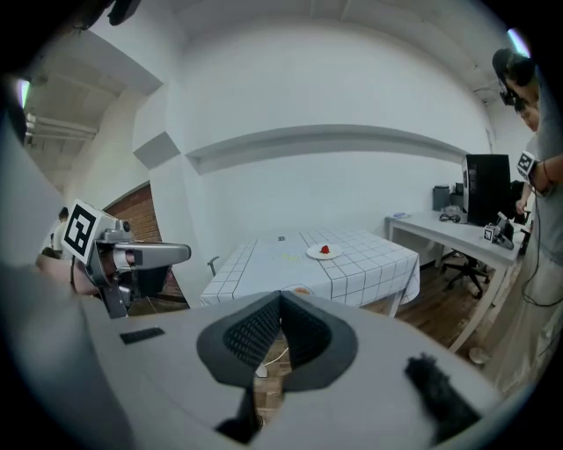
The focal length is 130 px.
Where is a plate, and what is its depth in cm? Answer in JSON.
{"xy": [313, 252], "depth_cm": 56.0}
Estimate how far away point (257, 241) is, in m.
0.830
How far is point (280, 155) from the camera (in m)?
0.839
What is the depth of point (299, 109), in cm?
63.9
